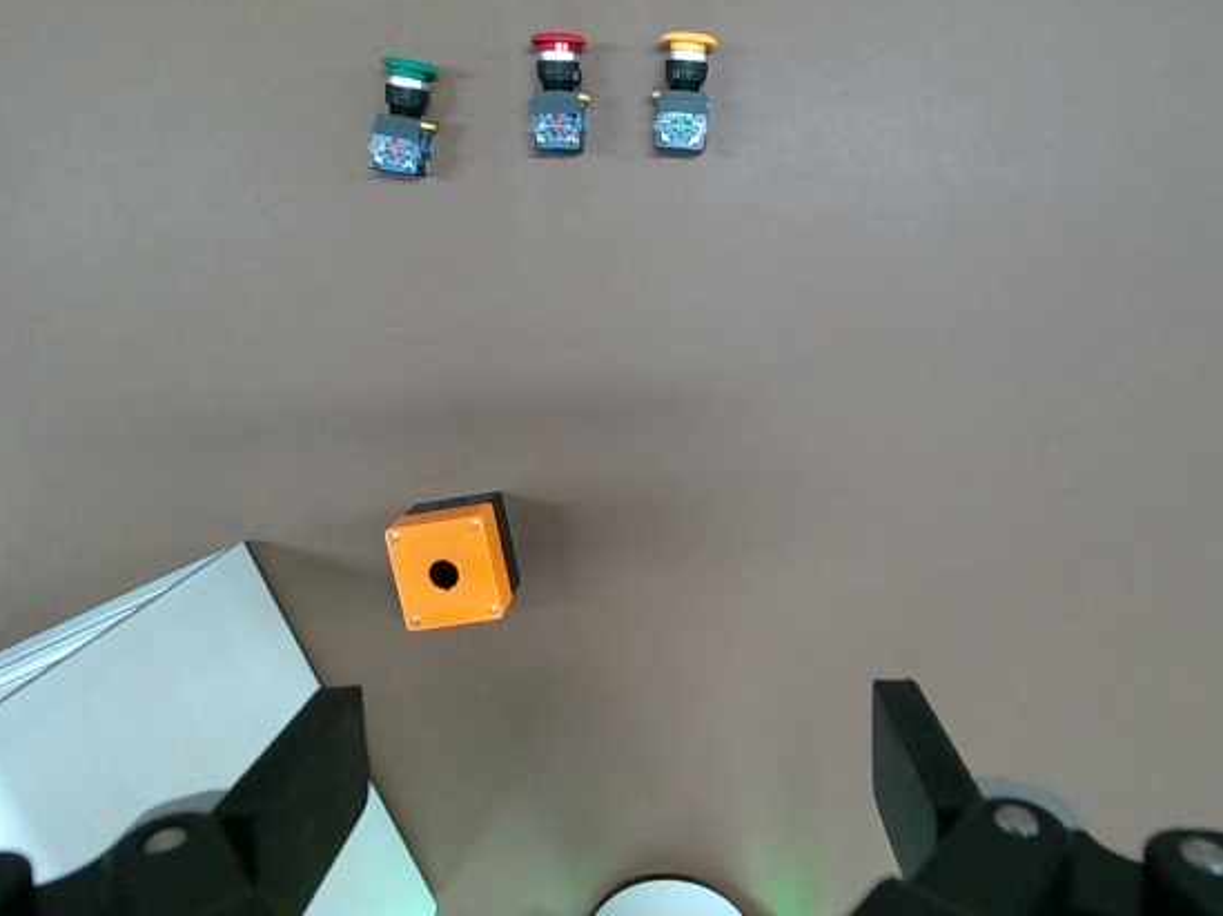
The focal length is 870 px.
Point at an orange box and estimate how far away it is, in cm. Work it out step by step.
Pixel: (451, 549)
Opposite edges: (441, 500), (464, 622)
Size in pixels = √((464 − 441)² + (622 − 500)²) = 124 px
True size ≈ 9.1 cm
Distance = focal length × true size / size in pixels = 870 × 9.1 / 124 = 63.8 cm
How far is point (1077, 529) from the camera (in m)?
0.65
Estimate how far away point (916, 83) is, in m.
0.60
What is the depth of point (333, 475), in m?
0.67
